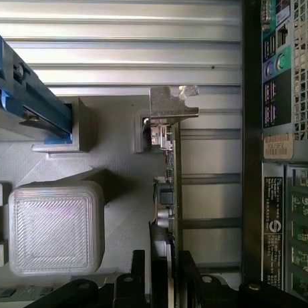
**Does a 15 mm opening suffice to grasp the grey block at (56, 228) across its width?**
no

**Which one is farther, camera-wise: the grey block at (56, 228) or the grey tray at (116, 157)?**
the grey tray

